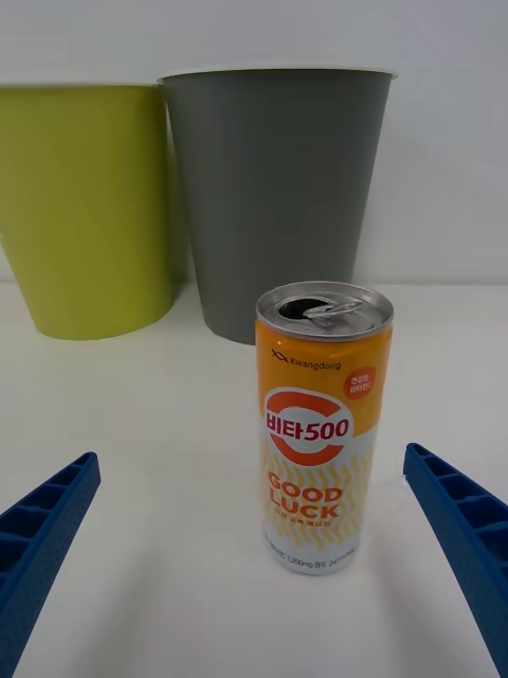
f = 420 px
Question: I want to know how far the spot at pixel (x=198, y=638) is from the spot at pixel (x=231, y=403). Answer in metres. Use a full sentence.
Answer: Between the spot at pixel (x=198, y=638) and the spot at pixel (x=231, y=403), the distance is 0.170 m.

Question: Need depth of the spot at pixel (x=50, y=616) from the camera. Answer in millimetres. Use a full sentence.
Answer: Measured from the camera, the spot at pixel (x=50, y=616) is 187 mm away.

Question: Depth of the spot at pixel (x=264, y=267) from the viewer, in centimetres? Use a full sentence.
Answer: The distance from the camera to the spot at pixel (x=264, y=267) is 36.6 cm.

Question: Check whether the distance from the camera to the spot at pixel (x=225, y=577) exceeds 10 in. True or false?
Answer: false

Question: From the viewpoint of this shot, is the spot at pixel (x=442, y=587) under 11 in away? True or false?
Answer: true

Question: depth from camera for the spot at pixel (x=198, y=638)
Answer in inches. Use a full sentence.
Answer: Measured from the camera, the spot at pixel (x=198, y=638) is 7.0 in away.

